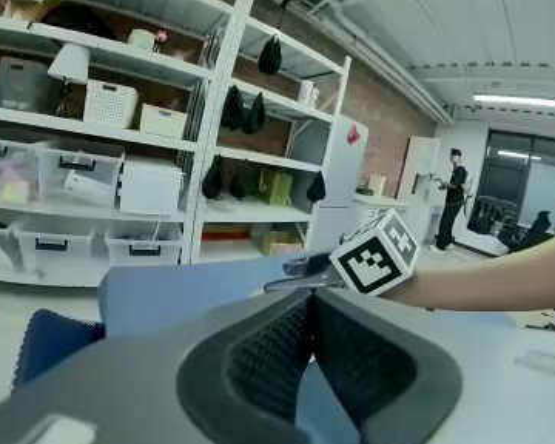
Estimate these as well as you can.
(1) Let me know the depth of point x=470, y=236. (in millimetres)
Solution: The camera is 3894 millimetres from point x=470, y=236.
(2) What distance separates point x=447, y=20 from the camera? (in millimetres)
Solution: About 1433 millimetres from the camera.
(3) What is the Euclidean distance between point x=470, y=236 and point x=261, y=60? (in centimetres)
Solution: approx 507.1 centimetres
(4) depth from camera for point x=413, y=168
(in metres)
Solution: Point x=413, y=168 sits about 3.606 metres away.
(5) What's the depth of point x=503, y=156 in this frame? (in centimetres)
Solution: Looks like 327.5 centimetres.
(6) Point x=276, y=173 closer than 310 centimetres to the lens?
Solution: yes
